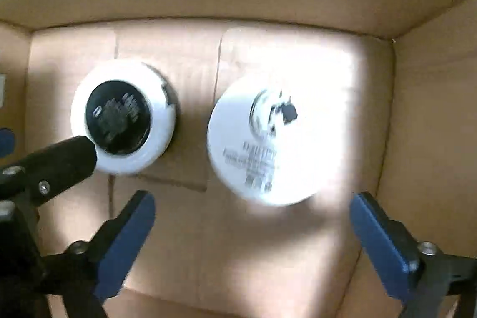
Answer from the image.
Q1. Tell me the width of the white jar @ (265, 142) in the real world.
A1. 5.2cm.

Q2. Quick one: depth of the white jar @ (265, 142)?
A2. 12.4cm.

